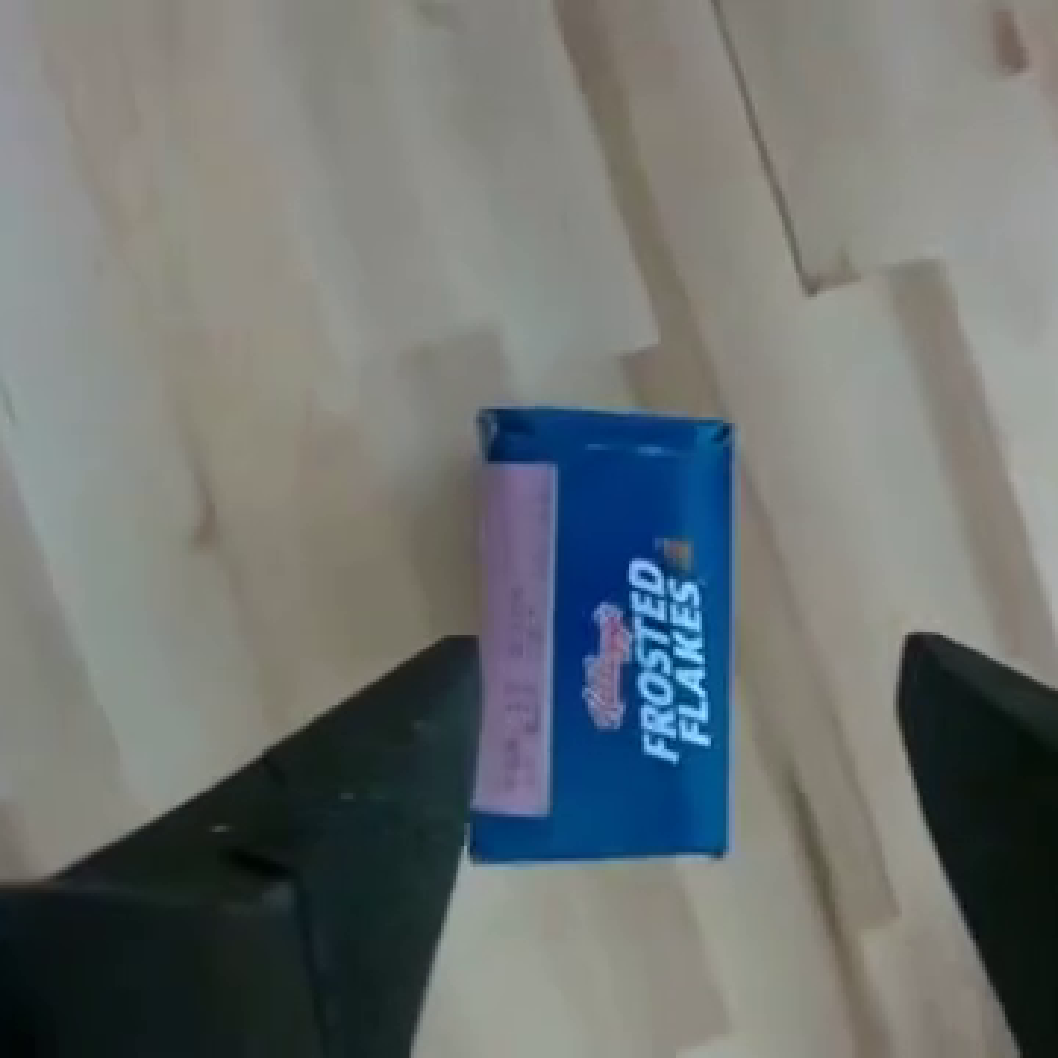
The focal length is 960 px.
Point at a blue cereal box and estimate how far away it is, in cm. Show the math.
Position in the image: (606, 533)
Endpoints: (599, 855), (606, 414)
Size in the image = sqrt((606 - 599)**2 + (855 - 414)**2) = 441 px
Real size ~ 7.0 cm
Depth = focal length * real size / size in the image = 960 * 7.0 / 441 = 15.2 cm
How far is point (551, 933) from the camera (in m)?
0.274
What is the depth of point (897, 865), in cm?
28.5
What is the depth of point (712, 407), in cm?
27.5
